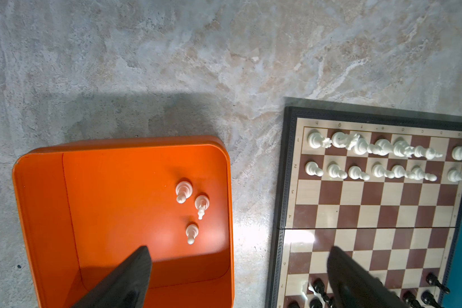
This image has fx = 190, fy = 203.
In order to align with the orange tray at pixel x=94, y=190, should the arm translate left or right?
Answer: left
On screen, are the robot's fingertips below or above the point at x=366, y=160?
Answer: below
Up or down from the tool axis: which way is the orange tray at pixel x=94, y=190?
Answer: down
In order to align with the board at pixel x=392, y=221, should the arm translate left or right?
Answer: right
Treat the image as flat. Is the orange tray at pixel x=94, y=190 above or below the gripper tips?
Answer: above
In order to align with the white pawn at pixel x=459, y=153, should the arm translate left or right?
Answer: right
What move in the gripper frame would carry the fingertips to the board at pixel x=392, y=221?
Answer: right 22.1 cm, down 12.4 cm, forward 13.3 cm
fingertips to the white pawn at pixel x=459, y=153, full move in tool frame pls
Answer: right 30.8 cm, down 3.8 cm, forward 16.5 cm
